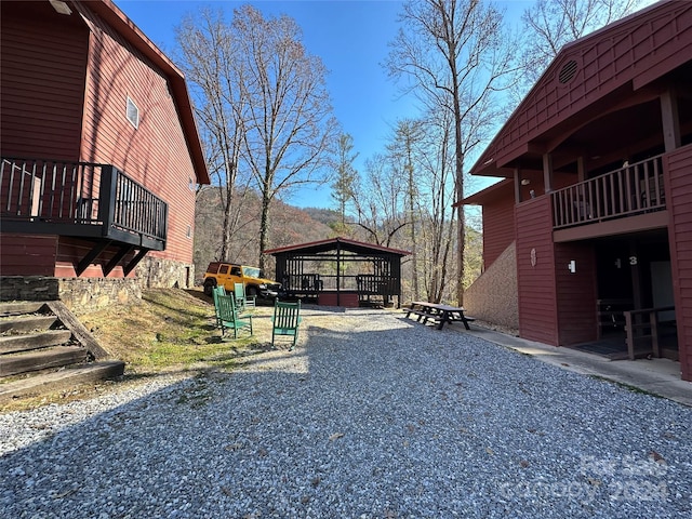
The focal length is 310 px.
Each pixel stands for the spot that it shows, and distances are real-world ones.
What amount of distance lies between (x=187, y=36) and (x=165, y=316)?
18.1 meters

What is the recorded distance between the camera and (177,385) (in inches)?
162

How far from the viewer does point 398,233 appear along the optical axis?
2553cm

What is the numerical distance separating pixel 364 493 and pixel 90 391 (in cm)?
359

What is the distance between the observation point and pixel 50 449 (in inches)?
102

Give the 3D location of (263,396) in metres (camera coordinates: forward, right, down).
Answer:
(3.85, -1.02, 1.68)

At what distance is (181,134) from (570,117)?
13.4 meters

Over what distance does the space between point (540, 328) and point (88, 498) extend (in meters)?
8.44

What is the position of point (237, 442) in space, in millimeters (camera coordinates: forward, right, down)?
(2801, -973, 1641)

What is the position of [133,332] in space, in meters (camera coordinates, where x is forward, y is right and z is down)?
(5.97, -4.05, 1.39)

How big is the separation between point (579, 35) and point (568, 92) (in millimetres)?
12456

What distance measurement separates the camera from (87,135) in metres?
6.45

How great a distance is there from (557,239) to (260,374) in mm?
6952

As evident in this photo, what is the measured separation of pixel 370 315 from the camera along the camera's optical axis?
1169cm

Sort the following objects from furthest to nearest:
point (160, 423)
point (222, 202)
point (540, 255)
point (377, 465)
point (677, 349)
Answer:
point (222, 202) → point (540, 255) → point (677, 349) → point (160, 423) → point (377, 465)

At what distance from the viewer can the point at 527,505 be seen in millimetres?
2154

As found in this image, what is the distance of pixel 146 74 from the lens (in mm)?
9344

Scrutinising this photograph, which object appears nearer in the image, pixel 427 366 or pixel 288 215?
pixel 427 366

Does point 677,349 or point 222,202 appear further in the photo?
point 222,202

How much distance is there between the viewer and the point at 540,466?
259 centimetres

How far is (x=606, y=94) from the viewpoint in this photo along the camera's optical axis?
231 inches

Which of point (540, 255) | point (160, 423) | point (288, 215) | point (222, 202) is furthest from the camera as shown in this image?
point (288, 215)
